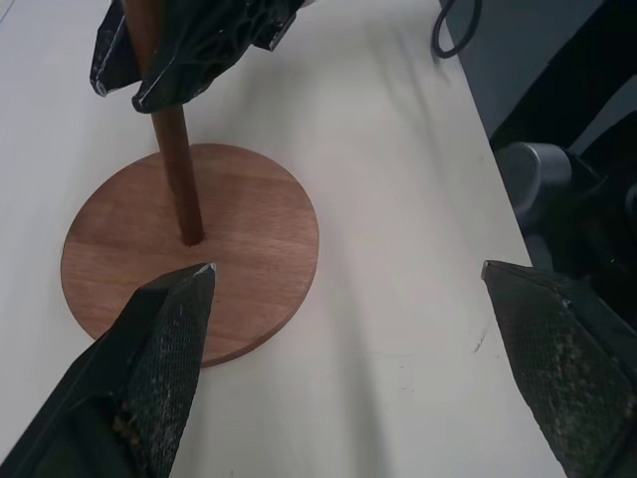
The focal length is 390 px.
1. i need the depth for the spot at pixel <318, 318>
211 mm
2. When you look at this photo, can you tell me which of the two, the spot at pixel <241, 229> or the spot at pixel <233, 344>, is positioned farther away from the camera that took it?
the spot at pixel <241, 229>
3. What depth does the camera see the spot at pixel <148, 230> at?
223 mm
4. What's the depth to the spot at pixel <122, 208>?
230 mm
